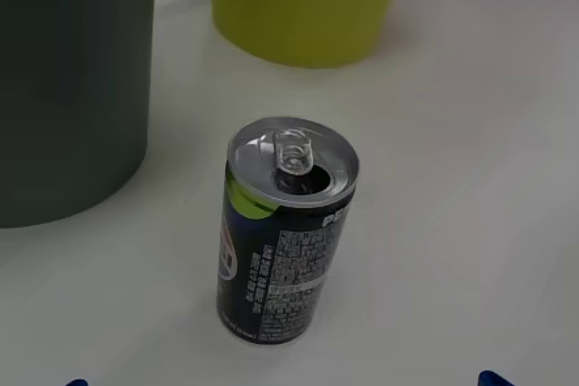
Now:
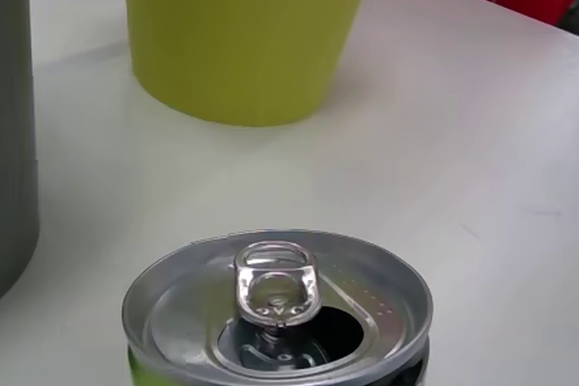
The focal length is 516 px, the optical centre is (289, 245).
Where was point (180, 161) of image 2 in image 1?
[251, 94]
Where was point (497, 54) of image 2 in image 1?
[543, 5]
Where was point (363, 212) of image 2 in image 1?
[398, 139]
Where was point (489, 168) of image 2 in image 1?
[514, 108]
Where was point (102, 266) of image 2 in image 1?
[194, 168]
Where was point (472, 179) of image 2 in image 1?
[497, 117]
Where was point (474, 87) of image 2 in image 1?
[514, 36]
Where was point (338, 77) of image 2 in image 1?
[388, 27]
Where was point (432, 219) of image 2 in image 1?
[456, 147]
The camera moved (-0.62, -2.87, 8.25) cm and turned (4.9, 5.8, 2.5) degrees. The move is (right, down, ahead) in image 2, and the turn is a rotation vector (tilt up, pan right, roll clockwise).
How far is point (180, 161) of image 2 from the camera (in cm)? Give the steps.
Match in image 1: (251, 94)
Lens distortion: small
Without the rotation = (251, 94) rotated by (-4.9, -5.8, -2.5) degrees = (194, 142)
Shift in y = 142 - 161 = -19 px
Pixels from centre = 142 - 245 = -103 px
Depth = (focal length * move down - pixels from centre * move ahead) / shift = (516 * (-2.87) - (-103) * 8.25) / (-19) = (-1480.92 - (-849.75)) / (-19) = -631.17 / (-19) = 33.2 cm
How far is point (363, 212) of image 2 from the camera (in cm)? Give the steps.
Match in image 1: (398, 139)
Lens distortion: small
Without the rotation = (398, 139) rotated by (-4.9, -5.8, -2.5) degrees = (340, 182)
Shift in y = 182 - 212 = -30 px
Pixels from centre = 182 - 245 = -63 px
Depth = (focal length * move down - pixels from centre * move ahead) / shift = (516 * (-2.87) - (-63) * 8.25) / (-30) = (-1480.92 - (-519.75)) / (-30) = -961.17 / (-30) = 32.0 cm
